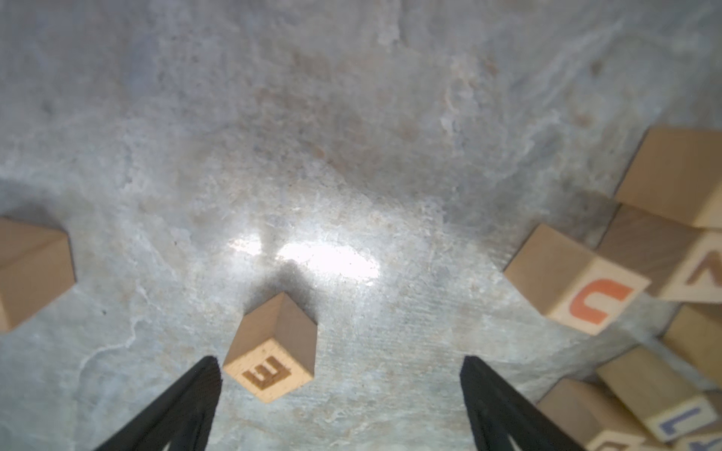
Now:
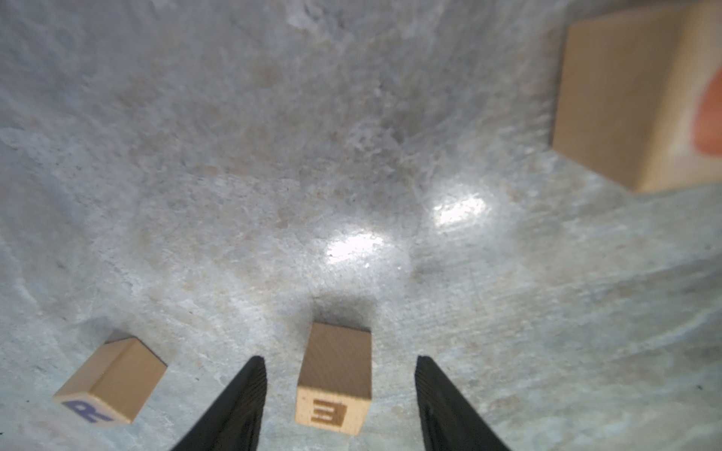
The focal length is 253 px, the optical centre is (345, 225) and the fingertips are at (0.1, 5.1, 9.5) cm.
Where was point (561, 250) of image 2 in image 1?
[473, 329]
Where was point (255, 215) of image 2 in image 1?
[321, 203]
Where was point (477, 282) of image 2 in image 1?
[423, 328]
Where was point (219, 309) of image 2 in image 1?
[211, 255]
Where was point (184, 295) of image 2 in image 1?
[185, 224]
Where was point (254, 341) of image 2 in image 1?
[218, 300]
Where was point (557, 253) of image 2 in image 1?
[470, 331]
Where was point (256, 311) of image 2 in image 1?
[249, 274]
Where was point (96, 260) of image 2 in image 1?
[111, 135]
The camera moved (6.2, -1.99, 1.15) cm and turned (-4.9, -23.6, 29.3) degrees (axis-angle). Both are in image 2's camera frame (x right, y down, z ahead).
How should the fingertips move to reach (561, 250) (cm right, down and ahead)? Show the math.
In image 1: (473, 329)
Lens distortion: small
With the camera's turn undone = (473, 329) rotated by (4.9, 23.6, -29.3) degrees = (693, 205)
Shift in x = 693 − 561 = 132 px
Pixels from centre = 693 − 345 = 348 px
Depth = (focal length × move right − pixels from centre × move ahead) / shift = (253 × 6.2 − 348 × 1.15) / 132 = (1568.6 − 400.2) / 132 = 1168.4 / 132 = 8.9 cm
Right of the camera = (x − centre x) × depth / focal length = (561 − 345) × 8.9 / 253 = 7.6 cm
Down from the camera = (y − centre y) × depth / focal length = (250 − 225) × 8.9 / 253 = 0.9 cm
From the fingertips = (right, down, depth) − fingertips = (7.6, 0.9, 8.9) − (0.1, 5.1, 9.5) = (7.5, -4.2, -0.6) cm
If I closed now, would that point be between the fingertips? no
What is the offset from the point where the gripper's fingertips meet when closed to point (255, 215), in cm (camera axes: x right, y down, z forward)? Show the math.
In image 1: (321, 203)
Lens distortion: small
With the camera's turn undone = (321, 203) rotated by (4.9, 23.6, -29.3) degrees = (410, 169)
Shift in x = 410 − 255 = 155 px
Pixels from centre = 410 − 345 = 65 px
Depth = (focal length × move right − pixels from centre × move ahead) / shift = (253 × 6.2 − 65 × 1.15) / 155 = (1568.6 − 74.75) / 155 = 1493.85 / 155 = 9.6 cm
Right of the camera = (x − centre x) × depth / focal length = (255 − 345) × 9.6 / 253 = -3.4 cm
Down from the camera = (y − centre y) × depth / focal length = (215 − 225) × 9.6 / 253 = -0.4 cm
From the fingertips = (right, down, depth) − fingertips = (-3.4, -0.4, 9.6) − (0.1, 5.1, 9.5) = (-3.5, -5.5, 0.1) cm
If I closed now, would that point be between the fingertips? no
